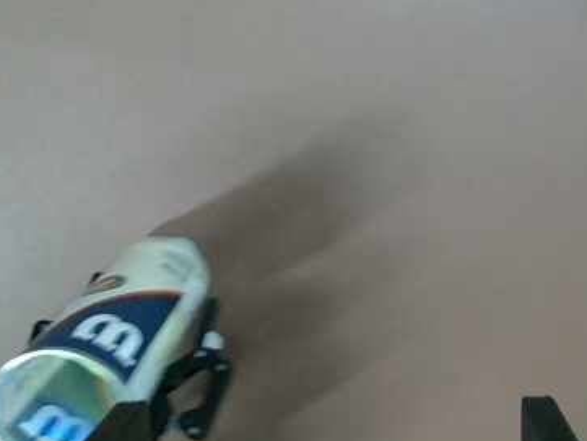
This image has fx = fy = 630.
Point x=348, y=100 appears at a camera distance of 497 mm.
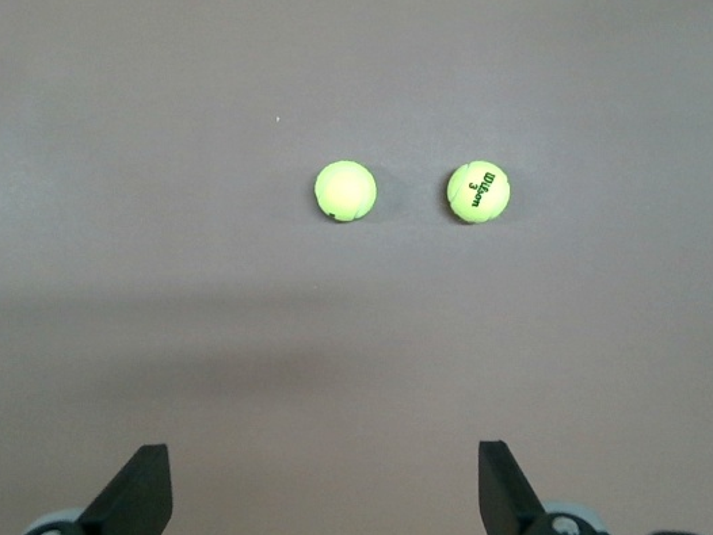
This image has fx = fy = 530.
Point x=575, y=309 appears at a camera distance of 633 mm.
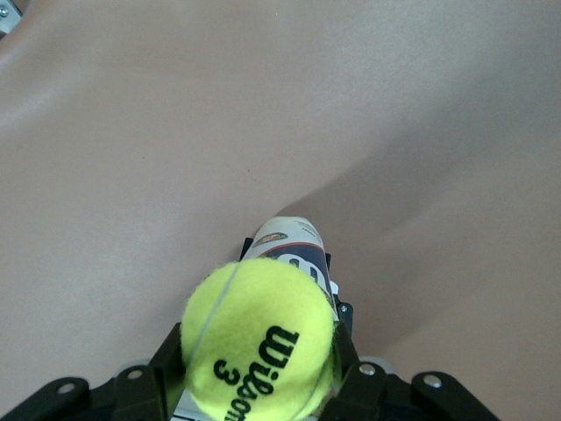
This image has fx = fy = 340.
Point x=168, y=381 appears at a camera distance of 121 mm.
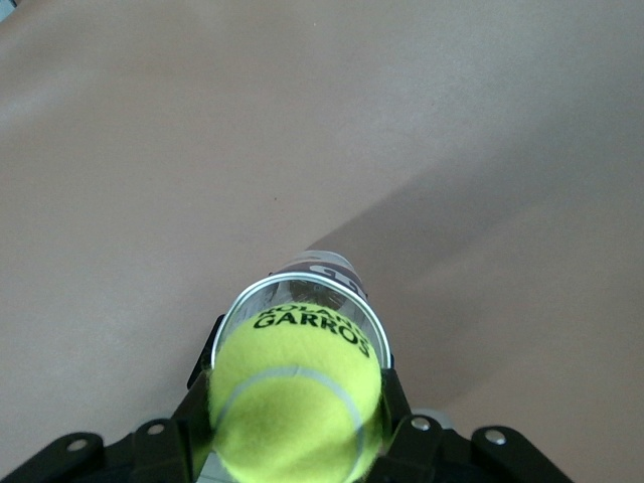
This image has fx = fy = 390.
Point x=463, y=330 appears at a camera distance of 376 mm.
